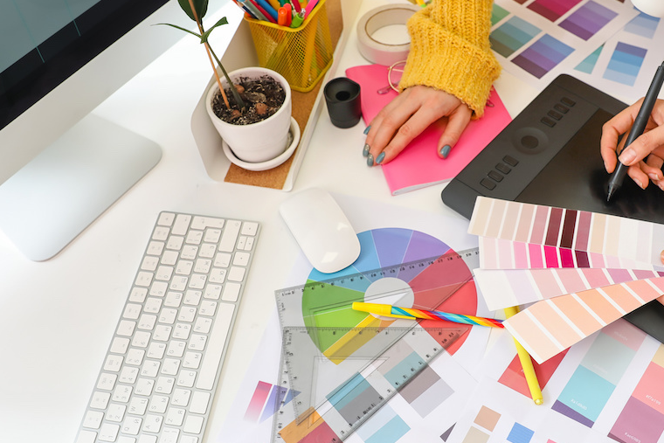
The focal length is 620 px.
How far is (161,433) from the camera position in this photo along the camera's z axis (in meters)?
0.69

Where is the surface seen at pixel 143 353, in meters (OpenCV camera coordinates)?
(-0.22, 0.16, 0.76)

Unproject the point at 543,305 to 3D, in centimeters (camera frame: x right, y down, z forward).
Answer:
(25, 10, 71)

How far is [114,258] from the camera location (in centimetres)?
85

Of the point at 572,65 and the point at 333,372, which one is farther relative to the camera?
the point at 572,65

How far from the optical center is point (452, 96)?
2.95ft

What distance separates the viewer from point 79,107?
803mm

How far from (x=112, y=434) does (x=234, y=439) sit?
13cm

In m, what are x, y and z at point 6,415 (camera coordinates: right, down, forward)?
(-0.36, 0.22, 0.73)

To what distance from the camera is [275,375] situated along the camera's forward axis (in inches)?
28.4

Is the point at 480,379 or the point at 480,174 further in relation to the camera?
the point at 480,174

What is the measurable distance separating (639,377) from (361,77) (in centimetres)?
61

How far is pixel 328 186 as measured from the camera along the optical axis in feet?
2.89

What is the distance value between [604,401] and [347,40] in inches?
27.2

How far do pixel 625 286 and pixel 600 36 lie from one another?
0.49 meters

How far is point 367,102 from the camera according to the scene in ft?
3.19

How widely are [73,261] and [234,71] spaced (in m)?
0.34

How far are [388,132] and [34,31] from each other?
1.46ft

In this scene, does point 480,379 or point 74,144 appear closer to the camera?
point 480,379

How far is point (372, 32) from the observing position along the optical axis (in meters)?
1.04

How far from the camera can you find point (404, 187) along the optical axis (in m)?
0.86
